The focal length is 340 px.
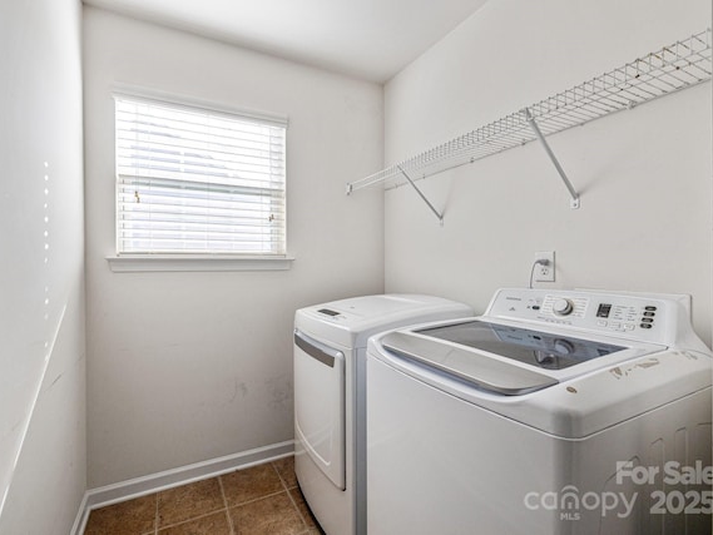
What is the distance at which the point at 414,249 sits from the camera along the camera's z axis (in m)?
2.26

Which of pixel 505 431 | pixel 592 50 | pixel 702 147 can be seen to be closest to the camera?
pixel 505 431

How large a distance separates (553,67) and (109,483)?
9.41ft

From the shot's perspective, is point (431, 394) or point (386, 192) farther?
point (386, 192)

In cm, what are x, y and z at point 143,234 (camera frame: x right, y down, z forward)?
(-116, -18, 182)

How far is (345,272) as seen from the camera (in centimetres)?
239

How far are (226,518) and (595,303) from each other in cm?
185

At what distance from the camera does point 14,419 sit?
0.88 metres

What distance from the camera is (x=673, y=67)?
1.06 m

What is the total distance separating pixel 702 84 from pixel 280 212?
74.8 inches

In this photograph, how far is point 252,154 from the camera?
2.10 metres

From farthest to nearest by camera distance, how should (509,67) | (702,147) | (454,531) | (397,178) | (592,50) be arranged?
(397,178)
(509,67)
(592,50)
(702,147)
(454,531)

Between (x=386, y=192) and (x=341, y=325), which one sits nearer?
(x=341, y=325)

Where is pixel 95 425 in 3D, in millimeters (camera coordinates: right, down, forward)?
(-1347, 814, 1723)

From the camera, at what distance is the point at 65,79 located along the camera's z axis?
1.38m

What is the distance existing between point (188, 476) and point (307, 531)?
2.61 feet

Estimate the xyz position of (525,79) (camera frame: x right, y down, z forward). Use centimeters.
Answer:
(74, -83, 154)

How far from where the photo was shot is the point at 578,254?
1356 mm

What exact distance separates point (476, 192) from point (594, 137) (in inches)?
22.0

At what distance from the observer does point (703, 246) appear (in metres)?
1.05

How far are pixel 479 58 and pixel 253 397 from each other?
2272 millimetres

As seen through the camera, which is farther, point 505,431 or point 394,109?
point 394,109

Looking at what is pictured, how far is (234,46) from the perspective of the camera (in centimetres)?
202
